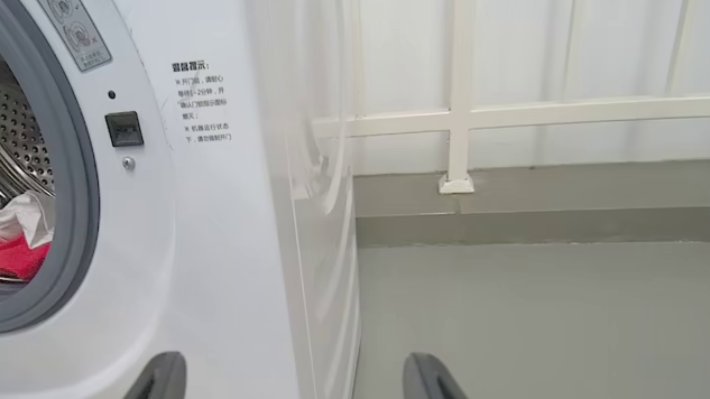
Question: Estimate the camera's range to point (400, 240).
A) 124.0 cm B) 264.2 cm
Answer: A

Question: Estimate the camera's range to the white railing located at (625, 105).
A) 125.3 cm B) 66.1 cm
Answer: A

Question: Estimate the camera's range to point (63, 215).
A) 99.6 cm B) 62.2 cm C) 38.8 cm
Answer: C

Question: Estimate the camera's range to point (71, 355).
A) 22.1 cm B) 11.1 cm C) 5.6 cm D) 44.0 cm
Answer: D

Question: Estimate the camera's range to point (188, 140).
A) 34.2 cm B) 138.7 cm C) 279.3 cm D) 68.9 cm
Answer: A

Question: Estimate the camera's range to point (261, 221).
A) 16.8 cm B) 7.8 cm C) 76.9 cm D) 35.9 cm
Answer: D

